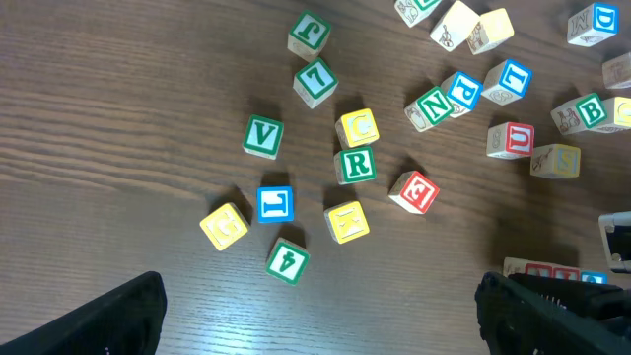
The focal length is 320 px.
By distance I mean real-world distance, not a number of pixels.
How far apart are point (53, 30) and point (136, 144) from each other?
13.0 cm

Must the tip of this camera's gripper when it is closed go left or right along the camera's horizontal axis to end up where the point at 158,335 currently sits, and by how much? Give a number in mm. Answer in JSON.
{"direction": "left", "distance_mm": 47}

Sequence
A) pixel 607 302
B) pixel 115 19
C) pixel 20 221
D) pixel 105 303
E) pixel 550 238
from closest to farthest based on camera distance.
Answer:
pixel 105 303 < pixel 607 302 < pixel 20 221 < pixel 115 19 < pixel 550 238

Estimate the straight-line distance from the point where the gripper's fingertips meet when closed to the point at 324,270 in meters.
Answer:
0.22

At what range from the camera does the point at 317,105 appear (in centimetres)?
32.0

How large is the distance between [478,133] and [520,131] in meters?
0.04

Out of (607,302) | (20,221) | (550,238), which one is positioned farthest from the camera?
(550,238)

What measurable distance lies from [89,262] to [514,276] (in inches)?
15.25

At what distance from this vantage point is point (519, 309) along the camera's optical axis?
73 millimetres

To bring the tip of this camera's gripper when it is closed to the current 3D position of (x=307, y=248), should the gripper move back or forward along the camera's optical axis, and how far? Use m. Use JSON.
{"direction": "forward", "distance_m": 0.213}

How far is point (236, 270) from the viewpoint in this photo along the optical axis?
29.8cm

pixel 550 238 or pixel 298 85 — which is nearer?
pixel 298 85

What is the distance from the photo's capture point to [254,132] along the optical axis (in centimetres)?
27.9

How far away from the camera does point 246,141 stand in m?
0.28

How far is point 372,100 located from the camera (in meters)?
0.33

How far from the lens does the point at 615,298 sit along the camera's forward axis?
0.730 ft

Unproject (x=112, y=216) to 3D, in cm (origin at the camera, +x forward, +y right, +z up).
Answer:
(28.8, -18.6, -3.5)

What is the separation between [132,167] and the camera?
0.29m

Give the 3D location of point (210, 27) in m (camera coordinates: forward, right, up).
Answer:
(0.312, -0.106, 0.148)

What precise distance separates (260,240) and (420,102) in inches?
7.84

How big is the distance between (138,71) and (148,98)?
0.090 feet

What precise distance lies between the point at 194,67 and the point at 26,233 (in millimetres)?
209

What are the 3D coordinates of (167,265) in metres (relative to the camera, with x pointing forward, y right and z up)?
(0.290, -0.138, -0.080)

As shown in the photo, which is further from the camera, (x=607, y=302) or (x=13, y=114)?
(x=13, y=114)

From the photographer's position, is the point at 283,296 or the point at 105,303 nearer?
the point at 105,303

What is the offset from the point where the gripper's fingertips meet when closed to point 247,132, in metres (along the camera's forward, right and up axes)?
(0.184, -0.060, 0.073)

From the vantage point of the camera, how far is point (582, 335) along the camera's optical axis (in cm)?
6.1
